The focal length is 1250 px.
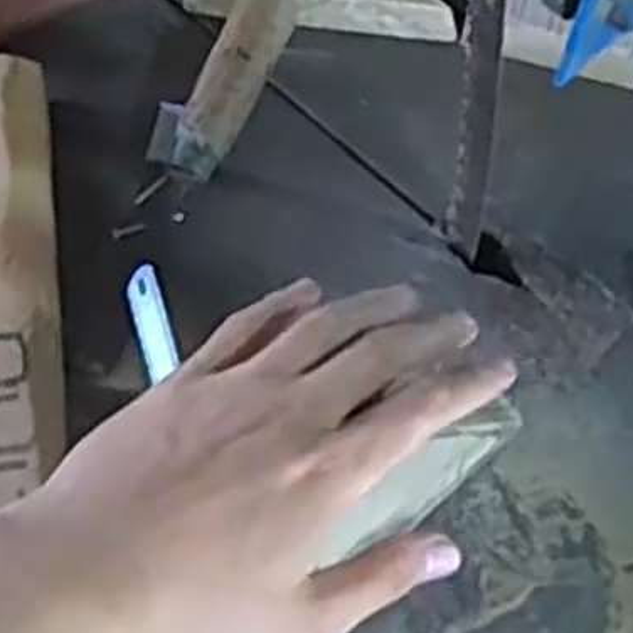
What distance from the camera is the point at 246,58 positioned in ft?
2.038

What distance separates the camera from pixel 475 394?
0.420 meters

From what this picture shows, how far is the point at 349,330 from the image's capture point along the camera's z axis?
1.391ft

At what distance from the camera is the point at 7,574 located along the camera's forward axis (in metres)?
0.339

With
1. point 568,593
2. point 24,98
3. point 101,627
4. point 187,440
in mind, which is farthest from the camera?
point 24,98

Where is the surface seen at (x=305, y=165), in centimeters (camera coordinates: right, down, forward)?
(-0.6, -7.6, 62.8)

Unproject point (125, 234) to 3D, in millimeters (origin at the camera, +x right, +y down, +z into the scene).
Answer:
(-93, -40, 603)

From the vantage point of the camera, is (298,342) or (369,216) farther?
(369,216)

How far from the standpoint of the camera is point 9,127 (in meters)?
0.590

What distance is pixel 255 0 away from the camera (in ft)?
2.074

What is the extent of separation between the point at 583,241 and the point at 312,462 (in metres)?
0.291

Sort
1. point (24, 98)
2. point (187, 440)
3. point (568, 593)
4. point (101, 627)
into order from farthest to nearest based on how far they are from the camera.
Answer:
point (24, 98), point (568, 593), point (187, 440), point (101, 627)

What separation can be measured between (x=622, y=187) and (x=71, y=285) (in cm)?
28.2

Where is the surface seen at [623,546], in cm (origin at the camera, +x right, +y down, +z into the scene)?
(13.1, 9.7, 54.9)

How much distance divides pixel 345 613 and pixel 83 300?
0.816 ft

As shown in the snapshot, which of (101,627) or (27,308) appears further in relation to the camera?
(27,308)

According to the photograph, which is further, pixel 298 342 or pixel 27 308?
pixel 27 308

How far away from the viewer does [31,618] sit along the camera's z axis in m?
0.336

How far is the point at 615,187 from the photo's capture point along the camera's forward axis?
0.642 m

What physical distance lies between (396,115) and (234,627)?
1.148 ft

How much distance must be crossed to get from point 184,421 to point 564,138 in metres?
0.337

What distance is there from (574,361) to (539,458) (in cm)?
5.2

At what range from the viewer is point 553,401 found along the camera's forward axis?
1.902 feet
